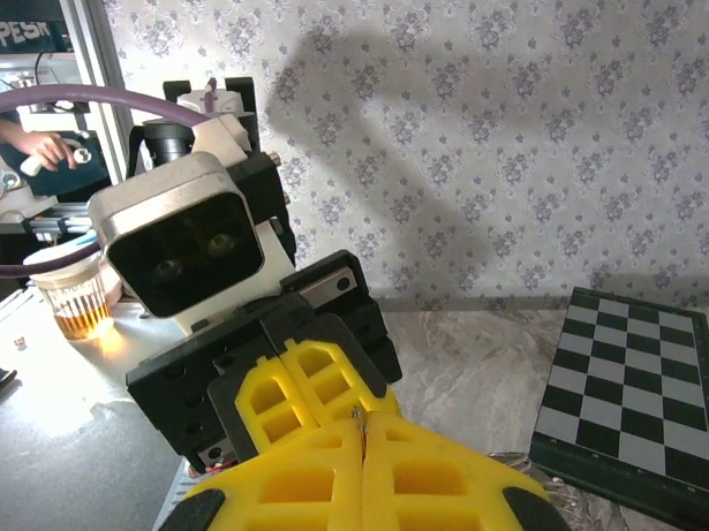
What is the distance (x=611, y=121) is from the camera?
26.20 inches

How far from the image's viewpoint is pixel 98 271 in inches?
27.49

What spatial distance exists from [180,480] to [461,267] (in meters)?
0.534

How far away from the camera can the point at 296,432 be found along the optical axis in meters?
0.137

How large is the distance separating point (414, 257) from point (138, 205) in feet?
2.202

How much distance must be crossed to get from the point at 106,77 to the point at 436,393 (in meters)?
0.639

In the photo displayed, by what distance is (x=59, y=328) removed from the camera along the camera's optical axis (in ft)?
2.433

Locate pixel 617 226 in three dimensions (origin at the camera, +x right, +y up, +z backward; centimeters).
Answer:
(43.7, 6.5, -74.1)

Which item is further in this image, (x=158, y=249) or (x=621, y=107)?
(x=621, y=107)

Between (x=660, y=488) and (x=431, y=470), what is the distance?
1.533ft

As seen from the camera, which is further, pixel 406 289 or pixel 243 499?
pixel 406 289

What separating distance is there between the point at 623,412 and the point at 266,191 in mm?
504

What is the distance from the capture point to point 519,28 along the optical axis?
0.615 metres

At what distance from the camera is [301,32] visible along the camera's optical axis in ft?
2.054

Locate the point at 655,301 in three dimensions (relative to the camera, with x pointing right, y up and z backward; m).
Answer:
(0.547, -0.065, -0.806)

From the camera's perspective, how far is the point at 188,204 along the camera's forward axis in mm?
126

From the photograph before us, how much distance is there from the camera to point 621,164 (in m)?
0.693

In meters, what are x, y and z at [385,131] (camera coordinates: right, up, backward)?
(0.047, 0.203, -0.683)

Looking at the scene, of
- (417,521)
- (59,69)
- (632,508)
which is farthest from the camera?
(59,69)

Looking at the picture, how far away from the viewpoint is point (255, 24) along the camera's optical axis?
623 mm

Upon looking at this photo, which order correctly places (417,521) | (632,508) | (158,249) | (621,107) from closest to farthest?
1. (417,521)
2. (158,249)
3. (632,508)
4. (621,107)

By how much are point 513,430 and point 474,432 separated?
47 millimetres
